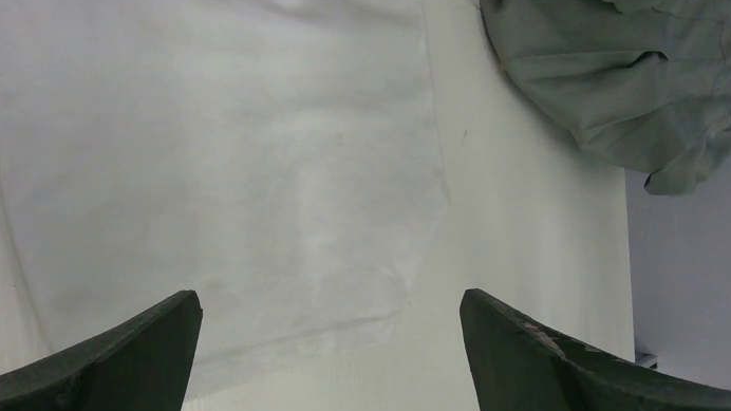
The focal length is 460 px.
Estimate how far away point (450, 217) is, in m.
0.419
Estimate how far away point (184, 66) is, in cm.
27.0
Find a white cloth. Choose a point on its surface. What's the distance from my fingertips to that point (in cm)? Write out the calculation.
Where the fingertips would meet: at (329, 298), depth ≈ 14.9 cm
White cloth: at (211, 113), depth ≈ 28.1 cm
Ahead = object depth - fingertip depth = 28.1 - 14.9 = 13.2 cm
Right of the fingertips ≈ -7.5 cm
Down from the fingertips ≈ -9.8 cm
Total distance = sqrt(ahead^2 + right^2 + down^2) = sqrt(13.2^2 + (-7.5)^2 + (-9.8)^2) = 18.1 cm
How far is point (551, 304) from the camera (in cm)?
52.4
